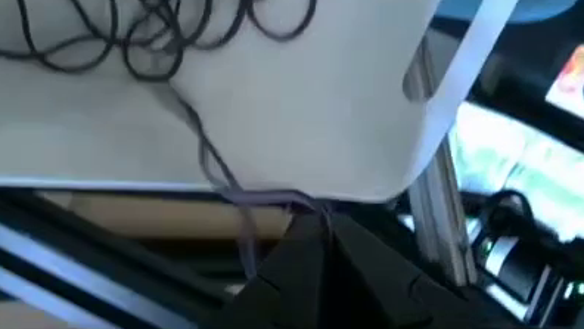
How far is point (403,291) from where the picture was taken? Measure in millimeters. 69
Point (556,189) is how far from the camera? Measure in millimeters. 1962
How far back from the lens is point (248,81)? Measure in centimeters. 22.6
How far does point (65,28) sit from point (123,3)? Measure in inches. 0.9
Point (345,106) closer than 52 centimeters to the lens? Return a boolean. True
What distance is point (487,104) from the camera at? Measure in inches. 83.9
